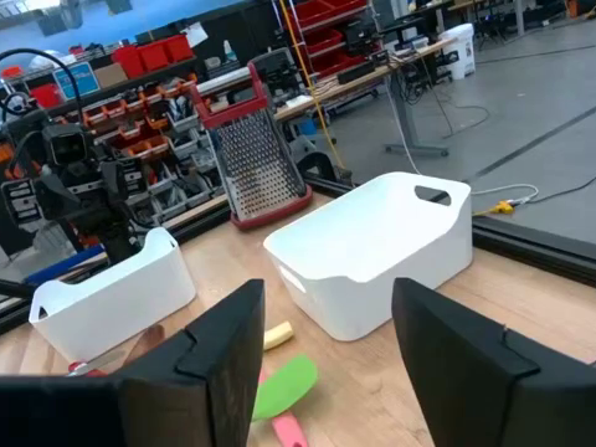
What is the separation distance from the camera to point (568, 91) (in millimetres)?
3386

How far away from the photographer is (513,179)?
237.7 centimetres

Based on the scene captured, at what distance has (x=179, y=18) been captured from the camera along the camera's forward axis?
14.581 ft

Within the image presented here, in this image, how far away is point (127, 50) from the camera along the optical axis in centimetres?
202.4

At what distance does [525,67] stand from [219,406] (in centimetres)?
526.1

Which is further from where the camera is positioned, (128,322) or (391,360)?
(128,322)

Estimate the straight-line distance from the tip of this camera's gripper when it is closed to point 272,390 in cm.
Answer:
26.1

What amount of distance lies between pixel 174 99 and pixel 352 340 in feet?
6.849

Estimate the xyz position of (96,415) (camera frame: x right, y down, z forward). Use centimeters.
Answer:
(-1.8, 1.7, 3.5)

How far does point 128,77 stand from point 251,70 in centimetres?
170.1

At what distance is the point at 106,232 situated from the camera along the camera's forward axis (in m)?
0.672

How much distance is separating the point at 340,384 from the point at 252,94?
0.485 meters

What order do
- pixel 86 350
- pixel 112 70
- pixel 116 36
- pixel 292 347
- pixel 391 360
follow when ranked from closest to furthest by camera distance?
pixel 391 360 < pixel 292 347 < pixel 86 350 < pixel 112 70 < pixel 116 36

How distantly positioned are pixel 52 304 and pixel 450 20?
18.293 feet

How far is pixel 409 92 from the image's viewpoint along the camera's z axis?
3.262 m

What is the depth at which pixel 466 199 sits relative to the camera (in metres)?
0.400

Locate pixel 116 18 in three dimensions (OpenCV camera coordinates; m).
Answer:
(-1.956, -2.207, 4.229)

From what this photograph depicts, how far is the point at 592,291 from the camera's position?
0.348 meters

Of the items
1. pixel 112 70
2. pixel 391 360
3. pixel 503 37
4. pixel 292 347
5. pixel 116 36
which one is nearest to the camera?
pixel 391 360

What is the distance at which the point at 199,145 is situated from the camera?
7.410ft

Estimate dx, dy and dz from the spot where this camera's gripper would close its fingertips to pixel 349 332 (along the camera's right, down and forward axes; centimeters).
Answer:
(4.1, 8.5, 27.4)

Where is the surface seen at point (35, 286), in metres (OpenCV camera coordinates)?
(-0.452, 0.108, 0.671)

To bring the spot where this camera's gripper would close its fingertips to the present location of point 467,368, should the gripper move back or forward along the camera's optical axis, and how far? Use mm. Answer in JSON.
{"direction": "back", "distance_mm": 39}

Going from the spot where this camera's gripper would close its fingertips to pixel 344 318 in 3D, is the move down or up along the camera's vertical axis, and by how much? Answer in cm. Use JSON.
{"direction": "down", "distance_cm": 7.0}

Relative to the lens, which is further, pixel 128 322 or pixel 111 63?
pixel 111 63

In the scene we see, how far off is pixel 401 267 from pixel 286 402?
158 mm

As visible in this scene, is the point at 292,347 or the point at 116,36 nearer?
the point at 292,347
